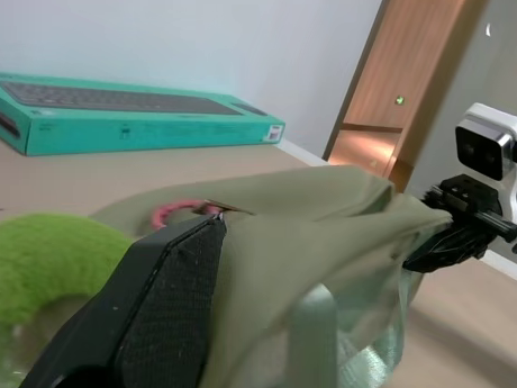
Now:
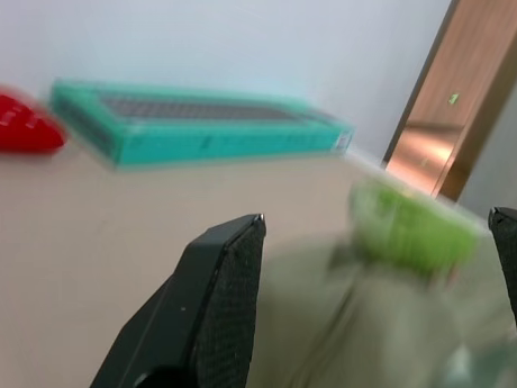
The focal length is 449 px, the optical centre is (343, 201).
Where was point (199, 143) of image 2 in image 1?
[117, 131]
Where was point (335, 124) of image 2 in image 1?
[266, 115]
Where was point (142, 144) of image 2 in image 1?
[52, 131]
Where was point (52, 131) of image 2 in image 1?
out of view
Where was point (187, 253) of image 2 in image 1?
on the gripper
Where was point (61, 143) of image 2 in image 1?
out of view
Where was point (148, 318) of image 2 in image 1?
on the gripper
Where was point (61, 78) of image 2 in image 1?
out of view
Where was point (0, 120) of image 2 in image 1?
out of view
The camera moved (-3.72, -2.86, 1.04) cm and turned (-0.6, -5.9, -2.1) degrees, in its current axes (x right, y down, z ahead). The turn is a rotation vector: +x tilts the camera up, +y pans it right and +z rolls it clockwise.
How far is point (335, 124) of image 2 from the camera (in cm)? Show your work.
In image 1: (266, 115)
Lens distortion: small
Without the rotation = (266, 115) rotated by (0.6, 5.9, 2.1) degrees = (316, 109)
Disparity in x = 316 - 335 = -19 px
Pixels from centre = 316 - 343 = -27 px
Depth = (focal length * move right - pixels from centre * move ahead) / disparity = (449 * (-3.72) - (-27) * 1.04) / (-19) = (-1670.28 - (-28.08)) / (-19) = -1642.2 / (-19) = 86.4 cm
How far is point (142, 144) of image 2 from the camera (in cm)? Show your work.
In image 1: (52, 131)
Lens distortion: too large to triangulate
Depth ~ 50.3 cm
